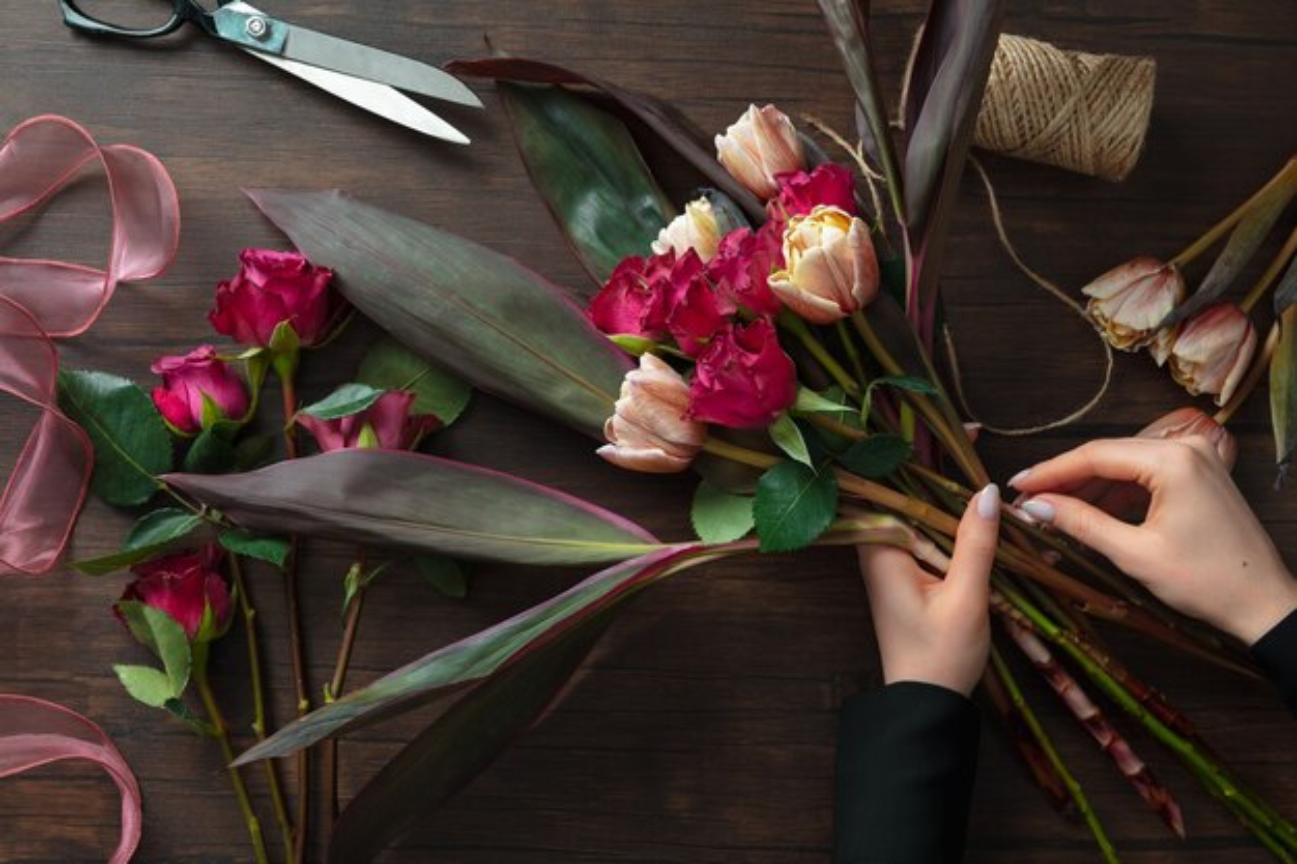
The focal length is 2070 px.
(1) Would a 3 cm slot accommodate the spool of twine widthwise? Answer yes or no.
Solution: no
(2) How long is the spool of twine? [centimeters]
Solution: 8.8
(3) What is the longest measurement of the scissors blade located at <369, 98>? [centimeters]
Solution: 13.4
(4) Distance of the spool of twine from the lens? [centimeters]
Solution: 112.7
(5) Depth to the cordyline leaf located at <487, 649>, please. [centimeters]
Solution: 101.2
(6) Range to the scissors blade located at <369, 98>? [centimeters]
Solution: 115.1
